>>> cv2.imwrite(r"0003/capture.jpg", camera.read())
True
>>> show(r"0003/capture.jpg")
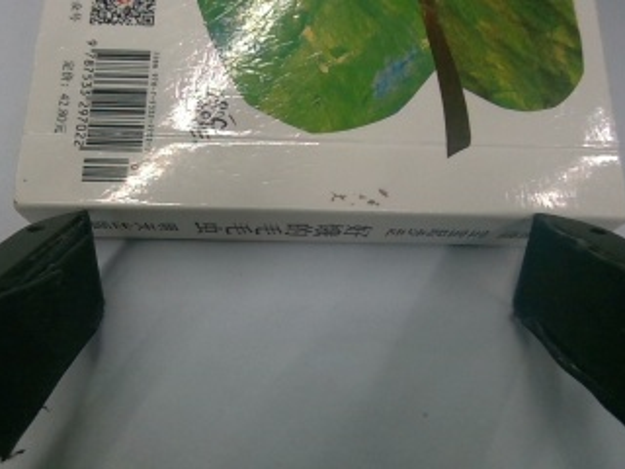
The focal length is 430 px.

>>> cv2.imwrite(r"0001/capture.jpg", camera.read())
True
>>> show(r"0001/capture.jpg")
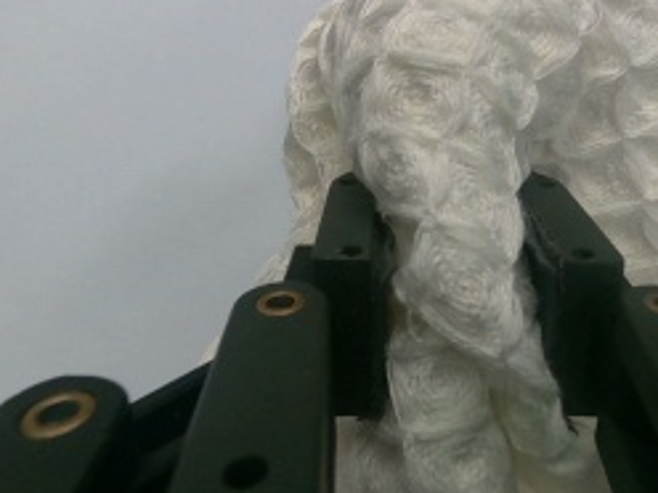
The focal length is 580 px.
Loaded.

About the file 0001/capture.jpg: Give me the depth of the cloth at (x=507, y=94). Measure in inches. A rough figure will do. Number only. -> 4
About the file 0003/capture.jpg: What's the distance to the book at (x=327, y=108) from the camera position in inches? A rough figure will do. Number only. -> 3
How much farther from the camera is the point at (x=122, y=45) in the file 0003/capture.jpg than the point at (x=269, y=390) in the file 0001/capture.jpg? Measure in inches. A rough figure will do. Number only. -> 1
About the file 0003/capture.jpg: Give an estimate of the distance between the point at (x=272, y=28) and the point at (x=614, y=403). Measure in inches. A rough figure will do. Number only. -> 4
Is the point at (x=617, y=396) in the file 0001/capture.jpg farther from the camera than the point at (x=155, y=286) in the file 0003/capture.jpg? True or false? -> False
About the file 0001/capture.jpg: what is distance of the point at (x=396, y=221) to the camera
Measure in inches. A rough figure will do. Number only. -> 3
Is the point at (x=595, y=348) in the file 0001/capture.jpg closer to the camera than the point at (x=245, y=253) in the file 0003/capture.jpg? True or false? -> True
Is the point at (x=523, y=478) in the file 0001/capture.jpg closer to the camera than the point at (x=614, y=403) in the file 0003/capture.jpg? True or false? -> False
